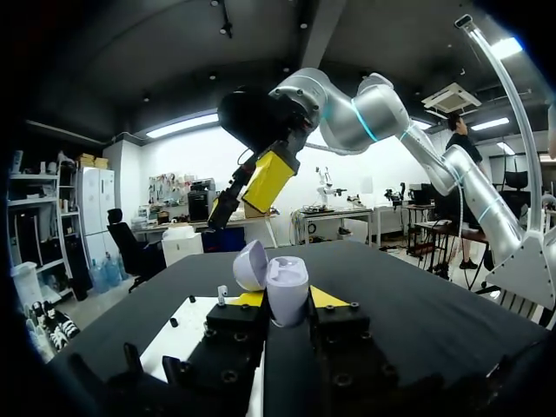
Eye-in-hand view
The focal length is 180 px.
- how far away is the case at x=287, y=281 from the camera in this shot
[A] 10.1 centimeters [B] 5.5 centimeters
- A
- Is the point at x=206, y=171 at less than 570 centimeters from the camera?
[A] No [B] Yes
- B
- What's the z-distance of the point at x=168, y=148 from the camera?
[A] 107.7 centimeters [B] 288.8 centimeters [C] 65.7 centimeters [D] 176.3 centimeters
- B
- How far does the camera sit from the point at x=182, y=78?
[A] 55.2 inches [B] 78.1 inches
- B
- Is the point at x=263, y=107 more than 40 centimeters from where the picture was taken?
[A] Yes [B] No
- B
